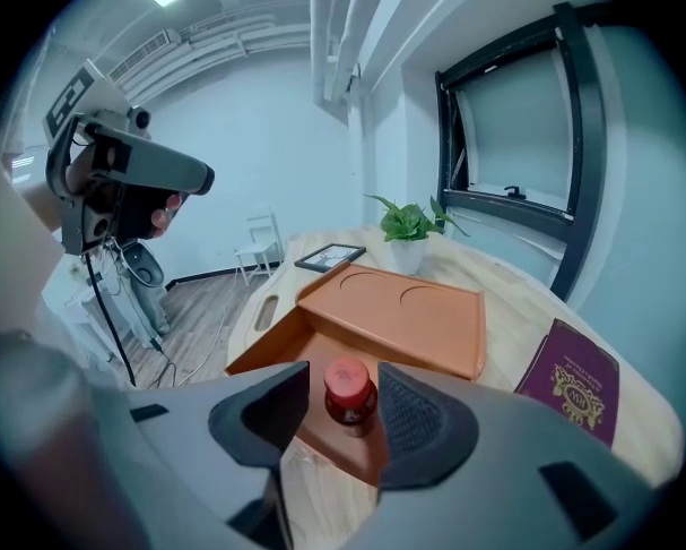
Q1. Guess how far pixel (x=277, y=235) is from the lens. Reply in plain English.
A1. 2.127 meters, roughly.

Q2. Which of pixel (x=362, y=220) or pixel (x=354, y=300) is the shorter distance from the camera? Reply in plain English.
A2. That would be pixel (x=354, y=300).

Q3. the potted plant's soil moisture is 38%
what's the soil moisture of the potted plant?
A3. 38%

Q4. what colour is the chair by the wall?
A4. white

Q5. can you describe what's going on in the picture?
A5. a gripper is holding a small bottle over an open box on a wooden table, with a plant, a booklet and a frame nearby and another handheld gripper off to the left.

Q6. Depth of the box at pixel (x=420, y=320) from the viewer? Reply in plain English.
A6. I'd say 0.192 meters.

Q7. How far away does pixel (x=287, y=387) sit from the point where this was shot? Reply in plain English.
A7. That's 0.070 meters.

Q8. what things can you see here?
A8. a bottle, open box, potted plant, booklet, frame, chair, window and grippers

